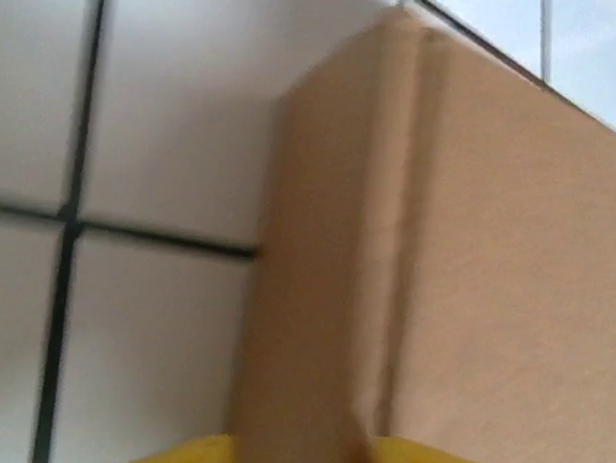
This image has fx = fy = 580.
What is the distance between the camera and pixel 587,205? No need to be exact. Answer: ~154 millimetres
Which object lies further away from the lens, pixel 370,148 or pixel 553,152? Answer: Pixel 553,152
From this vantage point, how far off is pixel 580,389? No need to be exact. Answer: ~130 millimetres
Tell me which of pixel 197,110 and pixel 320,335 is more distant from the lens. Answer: Pixel 197,110
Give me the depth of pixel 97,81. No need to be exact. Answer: ~122 millimetres
